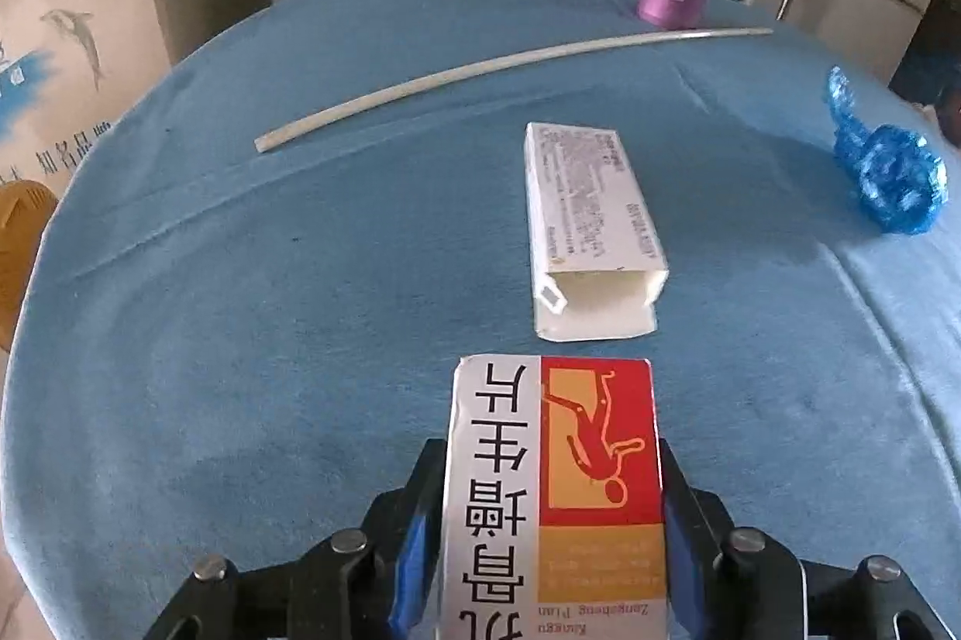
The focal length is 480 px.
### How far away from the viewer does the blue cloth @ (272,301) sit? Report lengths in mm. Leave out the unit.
157

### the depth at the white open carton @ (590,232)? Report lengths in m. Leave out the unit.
0.170

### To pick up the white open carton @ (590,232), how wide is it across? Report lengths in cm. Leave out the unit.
4.8

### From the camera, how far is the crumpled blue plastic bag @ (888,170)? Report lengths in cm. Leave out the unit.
22.2

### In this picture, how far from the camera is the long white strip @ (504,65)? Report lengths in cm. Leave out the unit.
27.0

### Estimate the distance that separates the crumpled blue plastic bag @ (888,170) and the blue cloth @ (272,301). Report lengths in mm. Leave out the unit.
330

